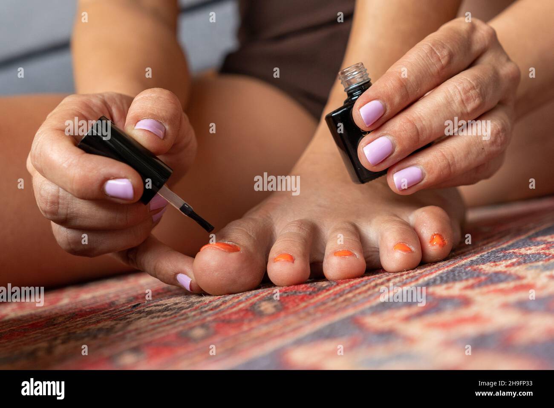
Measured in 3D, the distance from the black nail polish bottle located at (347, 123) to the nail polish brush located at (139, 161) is 8.1 cm.
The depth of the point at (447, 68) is 29.0 cm.
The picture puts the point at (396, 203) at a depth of 32.1 cm.
